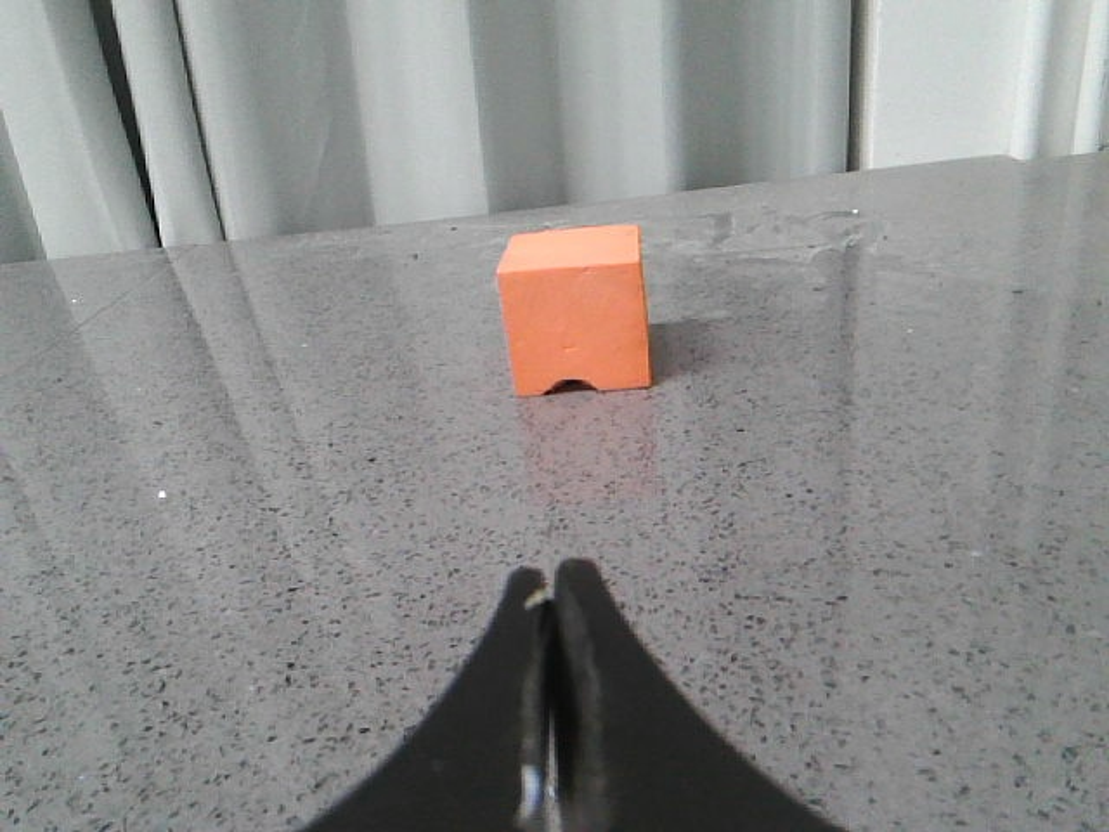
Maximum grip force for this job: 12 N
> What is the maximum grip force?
The maximum grip force is 12 N.
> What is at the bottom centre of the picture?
dark gripper fingers
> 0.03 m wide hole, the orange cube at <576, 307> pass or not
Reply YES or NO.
NO
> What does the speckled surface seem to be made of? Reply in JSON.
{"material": "polished stone"}
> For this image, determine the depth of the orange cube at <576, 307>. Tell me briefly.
The orange cube at <576, 307> sits about 0.355 m away.
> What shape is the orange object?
a cube with a small bottom notch
